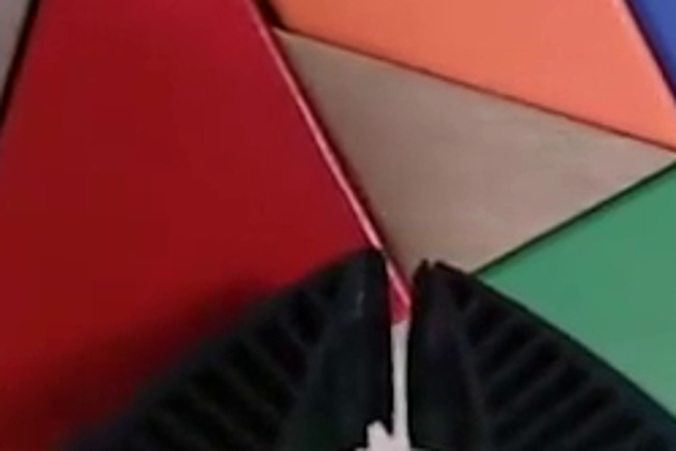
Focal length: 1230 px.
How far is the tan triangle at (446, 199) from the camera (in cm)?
13.4
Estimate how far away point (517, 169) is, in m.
0.137
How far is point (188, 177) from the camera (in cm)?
13.6
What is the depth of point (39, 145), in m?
0.135
